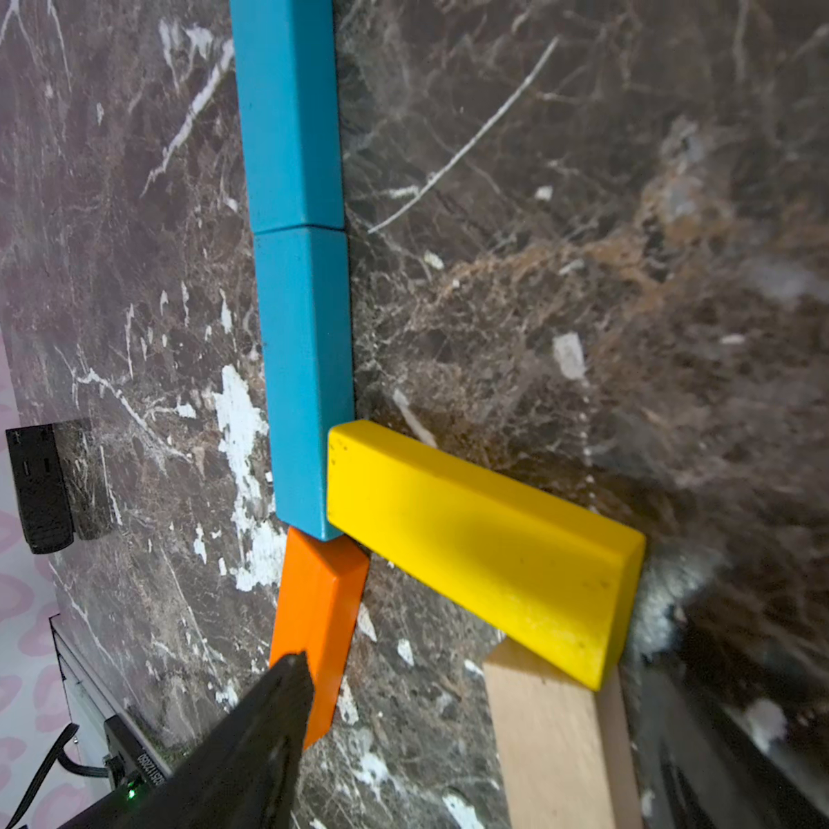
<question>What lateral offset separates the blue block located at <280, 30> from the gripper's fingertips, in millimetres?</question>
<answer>51mm left, more or less.</answer>
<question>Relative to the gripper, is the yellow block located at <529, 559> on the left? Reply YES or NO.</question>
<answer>NO</answer>
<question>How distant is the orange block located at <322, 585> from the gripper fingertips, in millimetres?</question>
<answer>Approximately 78mm.</answer>
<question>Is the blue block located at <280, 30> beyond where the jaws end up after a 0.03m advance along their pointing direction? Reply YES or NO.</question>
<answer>YES</answer>
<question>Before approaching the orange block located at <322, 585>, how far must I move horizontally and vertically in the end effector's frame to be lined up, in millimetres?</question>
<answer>It's 51mm left and 28mm down.</answer>
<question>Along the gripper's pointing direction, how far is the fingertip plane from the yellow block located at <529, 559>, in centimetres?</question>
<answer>It's 1.5cm.</answer>
